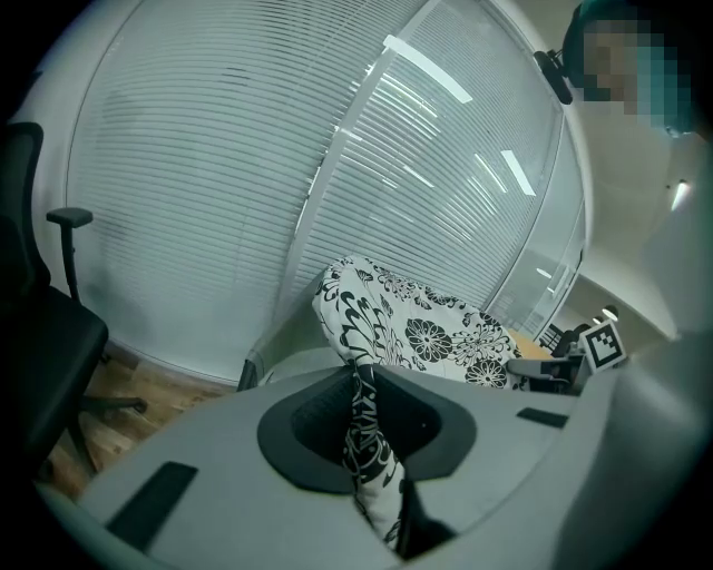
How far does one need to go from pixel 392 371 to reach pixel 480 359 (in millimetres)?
259

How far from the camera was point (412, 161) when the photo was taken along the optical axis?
27.1cm

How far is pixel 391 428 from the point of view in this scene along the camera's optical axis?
0.07 m

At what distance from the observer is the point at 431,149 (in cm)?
26.4

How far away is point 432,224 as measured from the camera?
35.8 centimetres

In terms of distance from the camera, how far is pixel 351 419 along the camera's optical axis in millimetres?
89

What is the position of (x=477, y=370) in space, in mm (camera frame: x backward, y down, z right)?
(-229, 146, 200)

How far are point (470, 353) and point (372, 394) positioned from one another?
24.9 cm

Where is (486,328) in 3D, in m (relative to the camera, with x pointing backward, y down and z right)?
(-0.264, 0.085, 0.239)

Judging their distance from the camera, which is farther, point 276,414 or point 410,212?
point 410,212

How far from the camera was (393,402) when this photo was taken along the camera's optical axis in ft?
0.24

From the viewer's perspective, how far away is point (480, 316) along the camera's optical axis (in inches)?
10.77

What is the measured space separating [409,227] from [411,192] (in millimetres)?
78

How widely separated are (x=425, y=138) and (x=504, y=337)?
405mm

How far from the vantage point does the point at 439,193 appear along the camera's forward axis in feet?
1.04

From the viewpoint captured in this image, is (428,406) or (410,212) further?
(410,212)

